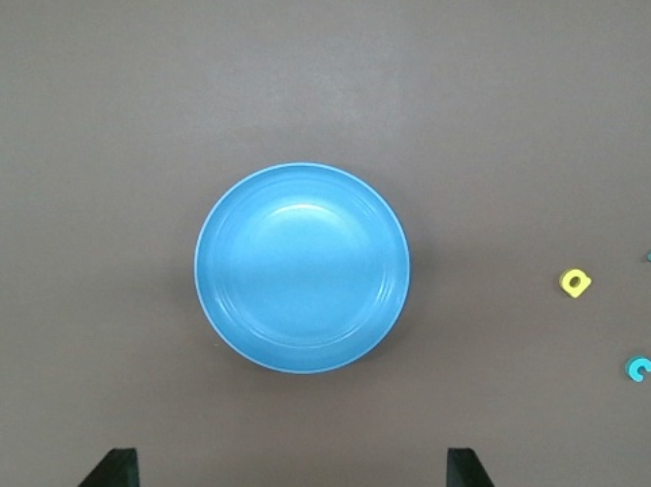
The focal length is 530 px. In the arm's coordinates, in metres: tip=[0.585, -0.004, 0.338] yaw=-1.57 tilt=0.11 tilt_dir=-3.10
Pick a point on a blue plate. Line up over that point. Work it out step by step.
Blue plate: at (303, 269)
Spot straight below the gripper: (314, 256)
Offset right in the image ≈ -0.010 m
Offset up in the image ≈ -0.011 m
Image right, in the arm's axes = (cos(yaw), sin(yaw)) = (cos(-1.57), sin(-1.57)) = (0.001, -1.000)
Image up, in the arm's axes = (-sin(yaw), cos(yaw)) = (1.000, 0.001)
Move = offset right · image right + offset up · image up = -0.010 · (0.001, -1.000) + (-0.011) · (1.000, 0.001) = (-0.011, 0.010) m
New position = tip + move = (0.585, -0.004) + (-0.011, 0.010) = (0.574, 0.006) m
Length of the move = √((-0.011)² + 0.010²) = 0.015 m
Already lined up (within 0.02 m)? 0.015 < 0.02, so yes
